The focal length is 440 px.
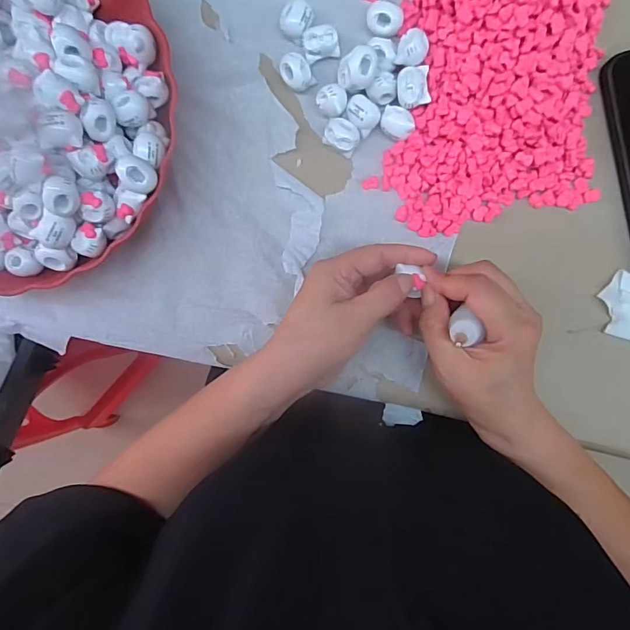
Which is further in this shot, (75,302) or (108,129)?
(75,302)

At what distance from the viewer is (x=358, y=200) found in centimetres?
32.9

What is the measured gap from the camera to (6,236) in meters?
0.31

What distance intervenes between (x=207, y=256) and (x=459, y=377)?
200 millimetres

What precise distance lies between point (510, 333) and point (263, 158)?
211mm

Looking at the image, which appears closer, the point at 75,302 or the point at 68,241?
the point at 68,241

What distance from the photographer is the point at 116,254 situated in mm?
332

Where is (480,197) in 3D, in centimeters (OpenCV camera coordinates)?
(12.0, -8.6, 32.0)

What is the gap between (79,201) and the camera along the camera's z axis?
0.28 metres

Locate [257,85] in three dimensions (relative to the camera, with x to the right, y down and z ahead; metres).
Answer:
(-0.042, -0.170, 0.324)

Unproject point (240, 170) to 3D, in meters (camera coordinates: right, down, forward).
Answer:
(-0.056, -0.109, 0.330)

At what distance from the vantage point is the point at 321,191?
1.080ft

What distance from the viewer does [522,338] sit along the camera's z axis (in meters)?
0.26

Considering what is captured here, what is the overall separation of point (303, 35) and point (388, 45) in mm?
62

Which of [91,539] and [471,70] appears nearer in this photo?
[91,539]

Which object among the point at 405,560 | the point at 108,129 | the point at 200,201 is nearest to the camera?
the point at 108,129

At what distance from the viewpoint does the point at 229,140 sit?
0.33m

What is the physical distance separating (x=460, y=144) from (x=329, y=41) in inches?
4.67

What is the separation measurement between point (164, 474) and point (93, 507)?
0.04 metres

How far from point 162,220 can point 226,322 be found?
3.60 inches

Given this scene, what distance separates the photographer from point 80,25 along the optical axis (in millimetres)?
306

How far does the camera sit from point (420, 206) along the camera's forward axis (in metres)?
0.32

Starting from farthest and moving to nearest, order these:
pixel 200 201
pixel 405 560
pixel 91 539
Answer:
pixel 405 560
pixel 200 201
pixel 91 539
